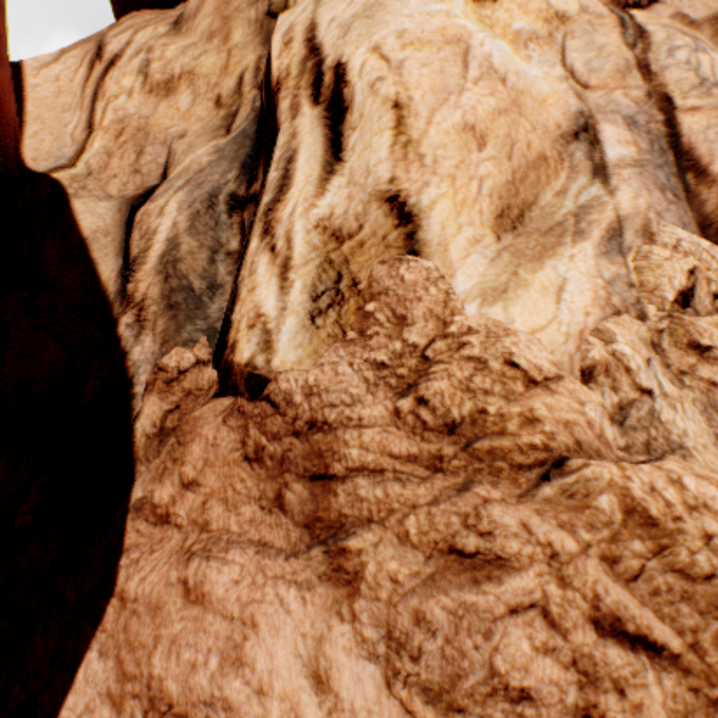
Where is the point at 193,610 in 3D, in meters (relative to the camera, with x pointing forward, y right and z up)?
(3.20, -0.94, -1.37)

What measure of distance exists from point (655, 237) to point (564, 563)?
3.02 metres

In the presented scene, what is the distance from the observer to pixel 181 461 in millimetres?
3962

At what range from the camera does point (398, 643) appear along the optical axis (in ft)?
9.70

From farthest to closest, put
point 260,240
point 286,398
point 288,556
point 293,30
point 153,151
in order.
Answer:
point 153,151, point 293,30, point 260,240, point 286,398, point 288,556

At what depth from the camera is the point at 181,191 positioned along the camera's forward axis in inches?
222

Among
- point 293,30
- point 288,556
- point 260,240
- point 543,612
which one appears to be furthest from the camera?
point 293,30

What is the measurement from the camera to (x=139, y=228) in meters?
5.56

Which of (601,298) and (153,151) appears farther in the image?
(153,151)

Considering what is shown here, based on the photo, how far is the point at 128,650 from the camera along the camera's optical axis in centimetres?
317

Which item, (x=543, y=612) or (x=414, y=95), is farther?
(x=414, y=95)

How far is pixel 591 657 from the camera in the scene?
2.85 metres

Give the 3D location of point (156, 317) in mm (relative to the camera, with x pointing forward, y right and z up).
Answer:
(5177, -1962, 407)

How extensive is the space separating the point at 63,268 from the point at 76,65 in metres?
3.95

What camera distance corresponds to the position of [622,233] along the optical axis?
15.6 ft

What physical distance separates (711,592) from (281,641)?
6.42ft

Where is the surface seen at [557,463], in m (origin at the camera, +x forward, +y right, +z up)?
(3.13, 0.99, -0.50)

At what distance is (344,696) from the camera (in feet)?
9.54

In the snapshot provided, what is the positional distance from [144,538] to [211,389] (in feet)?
5.11

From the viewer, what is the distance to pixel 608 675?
2.83 meters

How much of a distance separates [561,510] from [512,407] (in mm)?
652

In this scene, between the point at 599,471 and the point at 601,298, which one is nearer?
the point at 599,471

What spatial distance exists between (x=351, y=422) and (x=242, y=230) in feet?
9.48
